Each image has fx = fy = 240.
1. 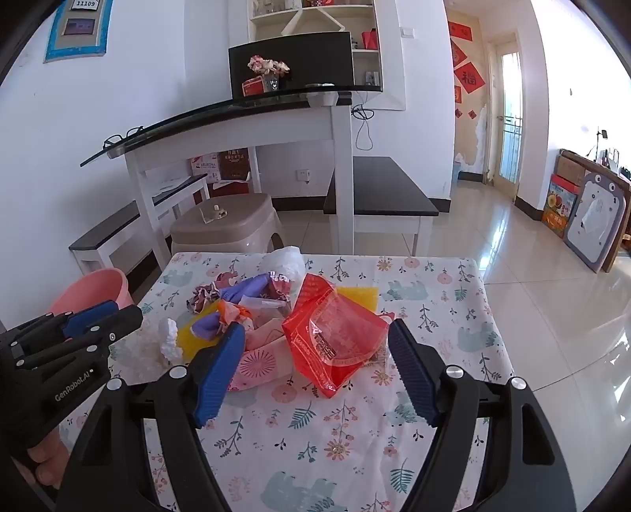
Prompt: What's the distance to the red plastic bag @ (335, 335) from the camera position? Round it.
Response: 21 centimeters

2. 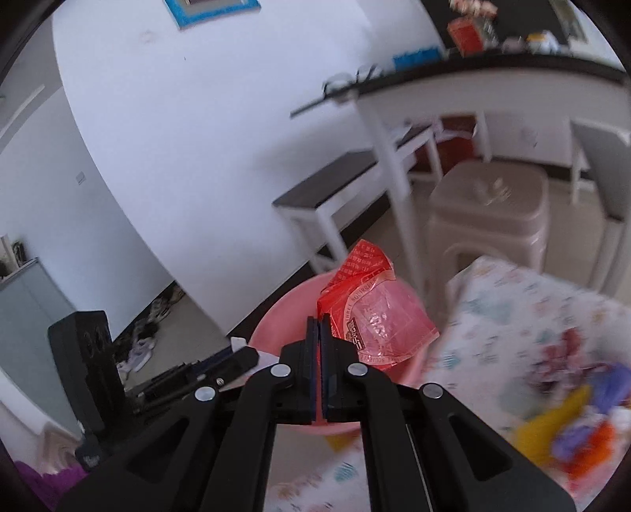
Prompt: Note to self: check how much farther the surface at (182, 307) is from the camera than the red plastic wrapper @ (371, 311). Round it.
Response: 155 centimeters

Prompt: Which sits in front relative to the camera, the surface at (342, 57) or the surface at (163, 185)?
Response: the surface at (163, 185)

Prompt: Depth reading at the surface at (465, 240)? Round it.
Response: 43 centimeters

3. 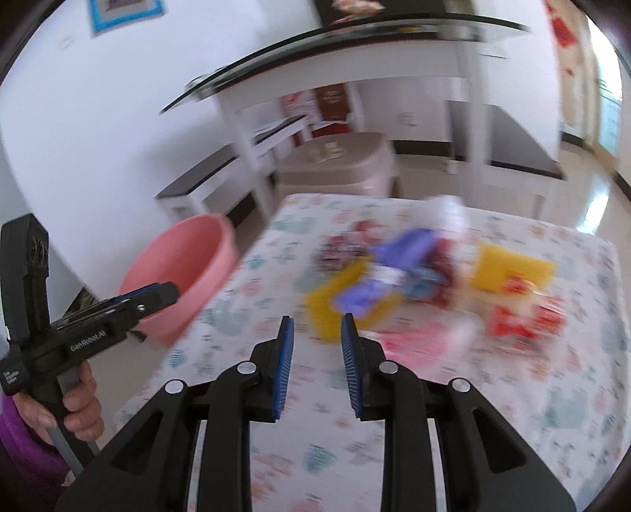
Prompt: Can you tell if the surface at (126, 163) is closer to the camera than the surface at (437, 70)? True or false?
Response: false

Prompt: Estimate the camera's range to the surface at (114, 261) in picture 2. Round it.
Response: 154 centimeters

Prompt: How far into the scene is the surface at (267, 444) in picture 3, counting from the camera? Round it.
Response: 15 centimeters

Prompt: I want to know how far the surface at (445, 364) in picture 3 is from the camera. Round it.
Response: 16 centimeters

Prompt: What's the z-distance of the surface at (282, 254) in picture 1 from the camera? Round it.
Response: 30 centimeters

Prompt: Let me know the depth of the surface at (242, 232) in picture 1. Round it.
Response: 58 centimeters

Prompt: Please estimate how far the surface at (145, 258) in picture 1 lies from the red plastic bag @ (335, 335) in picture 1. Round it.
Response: 146 centimeters

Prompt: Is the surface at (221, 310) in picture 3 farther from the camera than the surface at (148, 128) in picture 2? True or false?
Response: false

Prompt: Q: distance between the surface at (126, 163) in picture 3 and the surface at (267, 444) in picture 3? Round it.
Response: 112 centimeters

